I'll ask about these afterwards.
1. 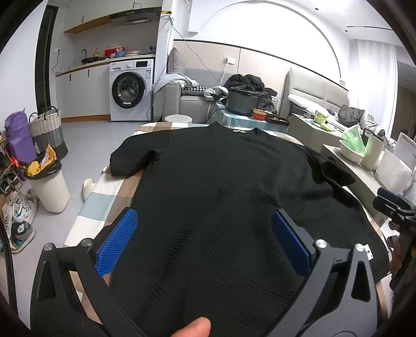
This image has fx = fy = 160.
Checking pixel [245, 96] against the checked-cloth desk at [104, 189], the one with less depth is the checked-cloth desk at [104, 189].
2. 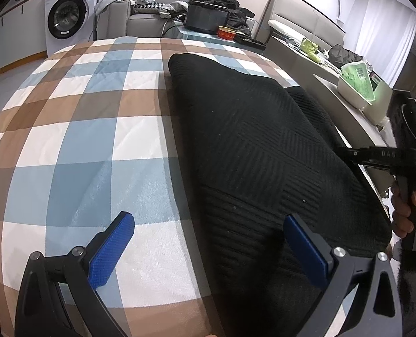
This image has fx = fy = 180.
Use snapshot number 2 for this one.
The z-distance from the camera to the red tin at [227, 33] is 0.98 m.
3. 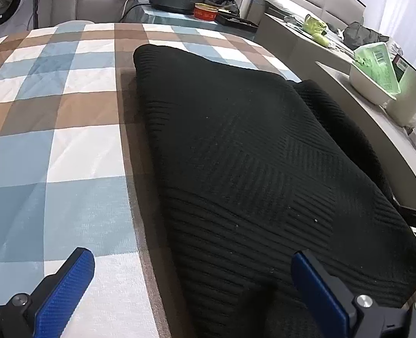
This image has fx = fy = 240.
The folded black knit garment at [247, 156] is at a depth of 0.20 m.
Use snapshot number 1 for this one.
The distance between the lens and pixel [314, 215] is 0.30 m.
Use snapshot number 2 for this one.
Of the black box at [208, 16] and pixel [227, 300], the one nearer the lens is pixel [227, 300].
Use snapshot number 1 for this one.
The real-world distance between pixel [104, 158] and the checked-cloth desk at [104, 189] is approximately 1.31 m.
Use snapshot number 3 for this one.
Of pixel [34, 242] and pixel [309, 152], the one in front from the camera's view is pixel [34, 242].
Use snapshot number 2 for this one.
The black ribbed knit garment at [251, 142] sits 0.18 m from the camera.
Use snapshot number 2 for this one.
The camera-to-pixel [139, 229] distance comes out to 0.14 m.
